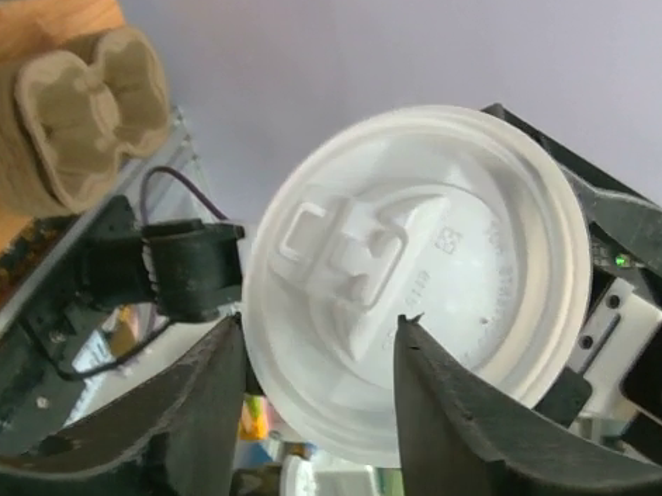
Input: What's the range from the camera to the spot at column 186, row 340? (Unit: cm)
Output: 73.2 centimeters
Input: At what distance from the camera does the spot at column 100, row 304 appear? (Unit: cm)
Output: 55.2 centimeters
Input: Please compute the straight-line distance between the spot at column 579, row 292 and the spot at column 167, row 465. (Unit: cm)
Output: 11.8 centimeters
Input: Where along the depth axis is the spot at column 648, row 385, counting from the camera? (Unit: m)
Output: 0.259 meters
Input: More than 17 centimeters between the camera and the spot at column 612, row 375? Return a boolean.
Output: True
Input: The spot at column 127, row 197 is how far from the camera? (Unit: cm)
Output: 62.8 centimeters
